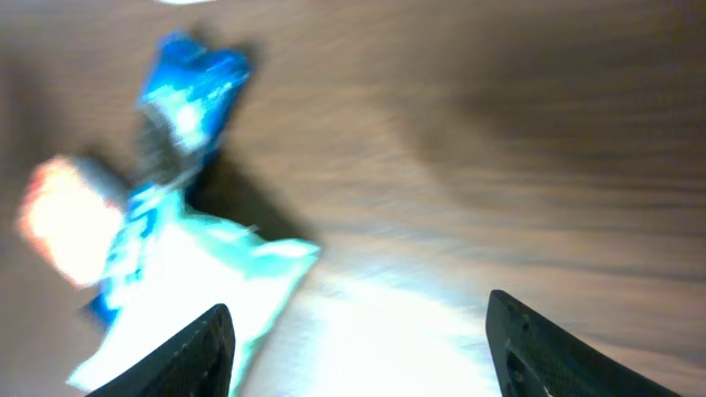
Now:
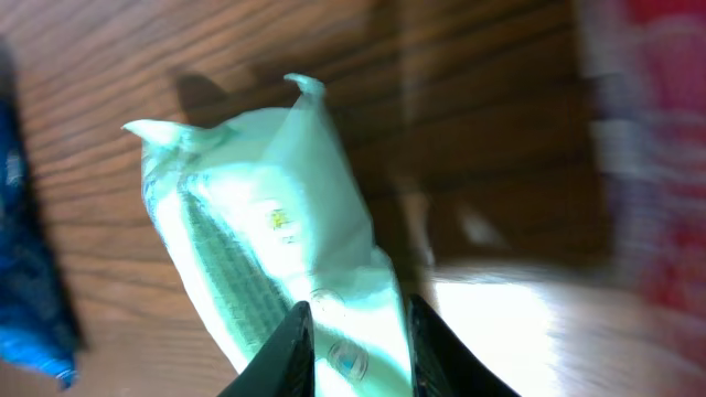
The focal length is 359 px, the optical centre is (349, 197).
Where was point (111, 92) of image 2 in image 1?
[337, 131]
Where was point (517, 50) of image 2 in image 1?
[657, 211]
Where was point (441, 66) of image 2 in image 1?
[609, 204]
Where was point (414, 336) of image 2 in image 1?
on the gripper
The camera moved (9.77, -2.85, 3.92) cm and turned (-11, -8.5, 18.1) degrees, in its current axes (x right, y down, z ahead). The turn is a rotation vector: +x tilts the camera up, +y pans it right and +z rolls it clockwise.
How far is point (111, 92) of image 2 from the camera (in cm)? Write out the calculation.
Match in image 1: (337, 131)
Lens distortion: small
With the camera's turn undone = (337, 131) rotated by (11, 8.5, -18.1) degrees = (358, 56)
Parallax in x = 358 − 111 = 247 px
Pixels from centre = 358 − 349 = 9 px
Depth = (focal length × move right − pixels from centre × move ahead) ÷ parallax = (359 × 9.77 − 9 × 3.92) ÷ 247 = (3507.43 − 35.28) ÷ 247 = 3472.15 ÷ 247 = 14.1 cm
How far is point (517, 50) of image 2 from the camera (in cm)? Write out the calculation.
Match in image 1: (657, 211)
Lens distortion: small
With the camera's turn undone = (657, 211) rotated by (11, 8.5, -18.1) degrees = (754, 12)
Parallax in x = 754 − 517 = 237 px
Pixels from centre = 754 − 349 = 405 px
Depth = (focal length × move right − pixels from centre × move ahead) ÷ parallax = (359 × 9.77 − 405 × 3.92) ÷ 237 = (3507.43 − 1587.6) ÷ 237 = 1919.83 ÷ 237 = 8.1 cm
